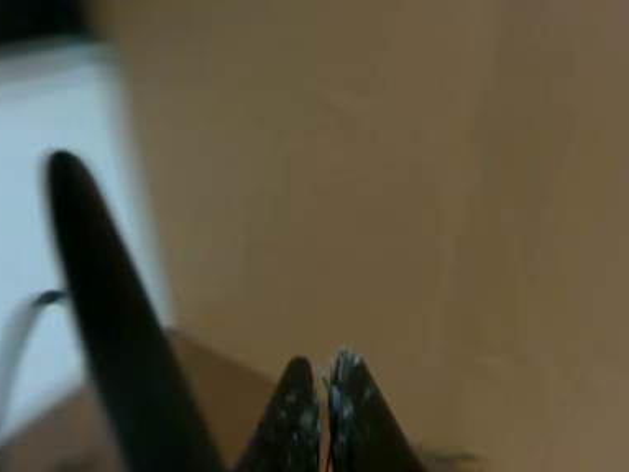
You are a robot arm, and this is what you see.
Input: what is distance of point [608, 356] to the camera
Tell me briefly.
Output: Looking through the camera, point [608, 356] is about 41.3 cm away.
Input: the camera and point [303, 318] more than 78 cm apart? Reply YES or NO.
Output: NO.
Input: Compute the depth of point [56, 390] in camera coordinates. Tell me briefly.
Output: Point [56, 390] is at a depth of 63.6 cm.
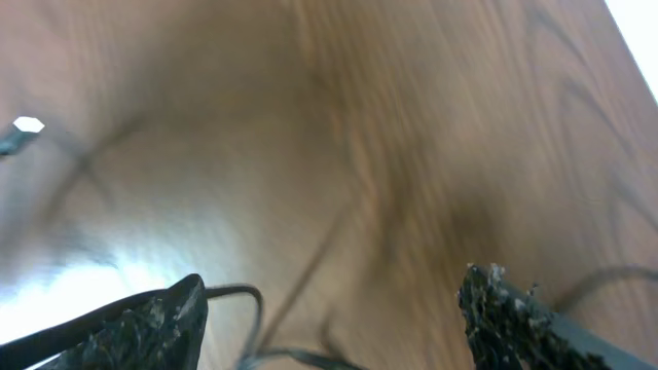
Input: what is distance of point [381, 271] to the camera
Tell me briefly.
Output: Looking through the camera, point [381, 271] is about 27.7 cm away.
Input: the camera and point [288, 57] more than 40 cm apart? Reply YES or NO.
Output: NO.
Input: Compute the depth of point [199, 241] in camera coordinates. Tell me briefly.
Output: Point [199, 241] is at a depth of 25.6 cm.
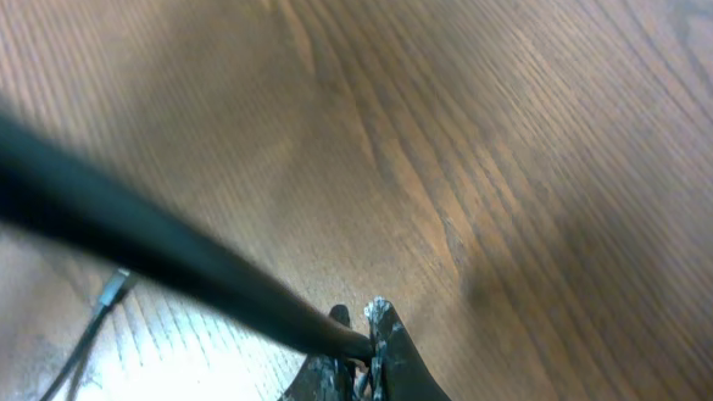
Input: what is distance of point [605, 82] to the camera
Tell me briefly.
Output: Looking through the camera, point [605, 82] is about 26.7 cm away.
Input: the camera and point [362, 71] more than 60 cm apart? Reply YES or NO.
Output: NO.
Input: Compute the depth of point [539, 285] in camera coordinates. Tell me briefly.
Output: Point [539, 285] is at a depth of 22.8 cm.
